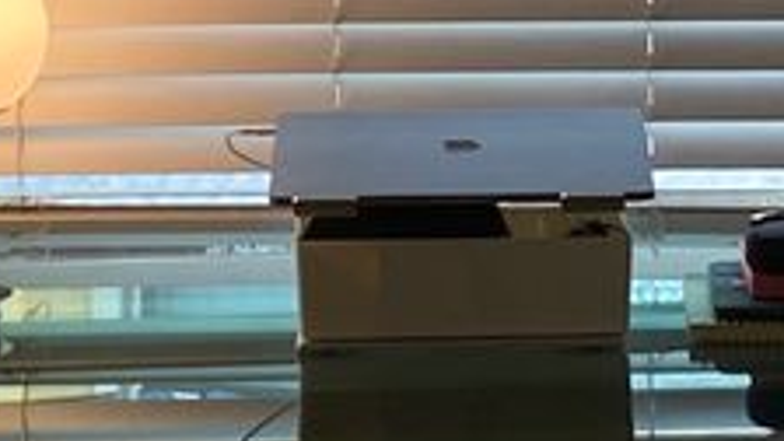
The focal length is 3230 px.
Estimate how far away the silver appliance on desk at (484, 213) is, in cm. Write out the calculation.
Edges: (271, 204), (654, 194)
Actual size ≈ 28.6 cm
Apparent size = √((654 − 271)² + (204 − 194)²) = 383 px
Distance from the camera = focal length × actual size ÷ apparent size = 3230 × 28.6 ÷ 383 = 241.2 cm
